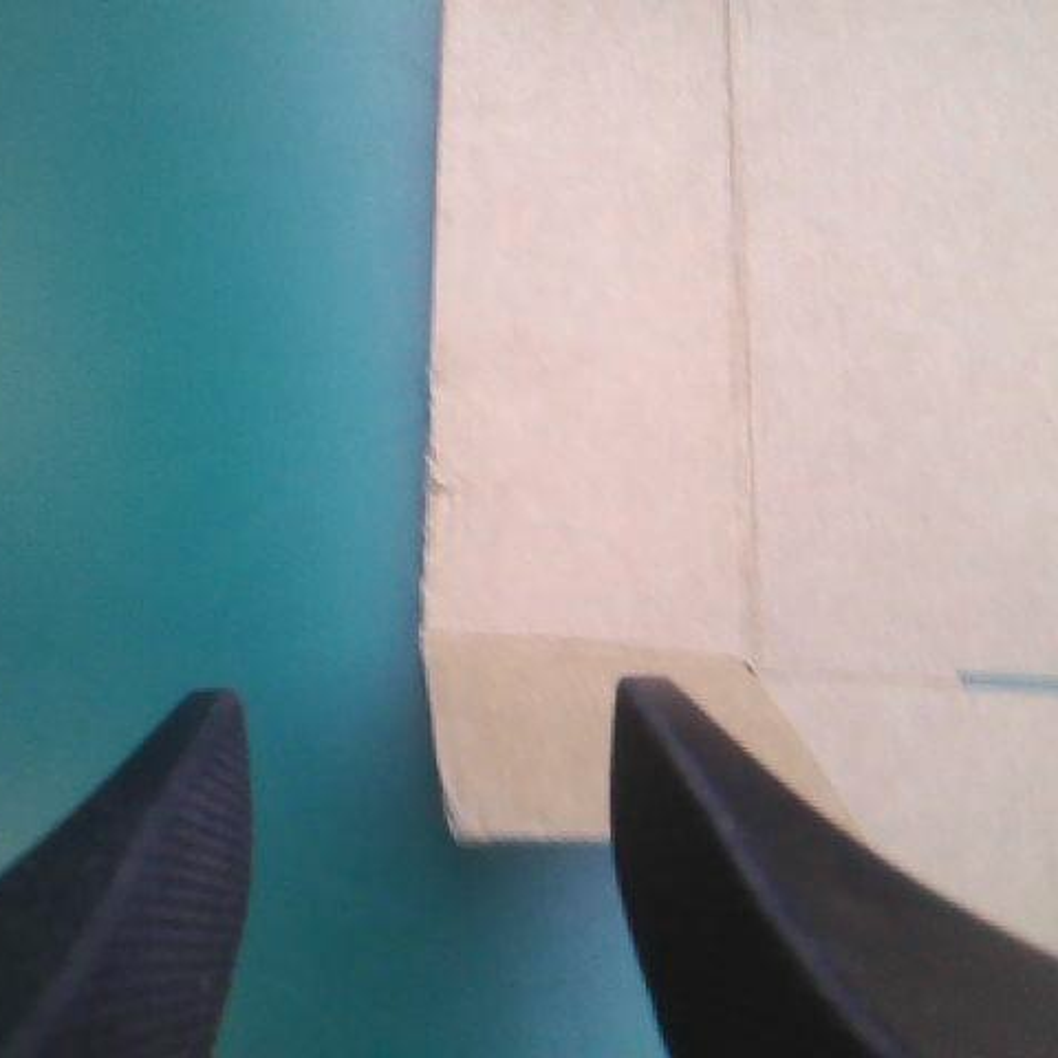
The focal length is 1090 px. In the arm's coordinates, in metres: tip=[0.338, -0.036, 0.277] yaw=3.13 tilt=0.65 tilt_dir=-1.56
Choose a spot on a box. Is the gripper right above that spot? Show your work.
Box: at (779, 331)
Going straight down, the gripper lands at: (439, 780)
Offset right in the picture ≈ 0.110 m
Offset up in the picture ≈ 0.134 m
Picture right, in the arm's axes = (cos(yaw), sin(yaw)) = (cos(3.13), sin(3.13)) = (-1.000, 0.012)
Picture up, in the arm's axes = (-sin(yaw), cos(yaw)) = (-0.012, -1.000)
Move = offset right × picture right + offset up × picture up = 0.110 × (-1.000, 0.012) + 0.134 × (-0.012, -1.000) = (-0.112, -0.133) m
Target = tip + move = (0.338, -0.036) + (-0.112, -0.133) = (0.226, -0.169) m
Distance to move = √((-0.112)² + (-0.133)²) = 0.174 m
Lined up (within 0.02 m)? 0.174 ≥ 0.02, so no
